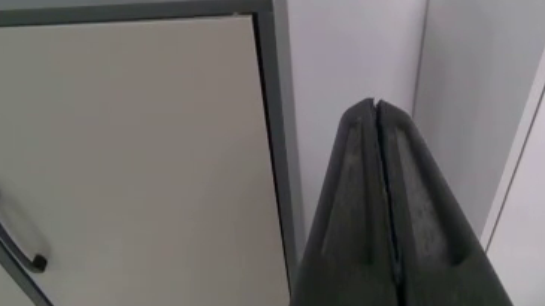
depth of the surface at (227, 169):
0.401 m
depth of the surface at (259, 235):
0.460 m
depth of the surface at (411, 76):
0.665 m
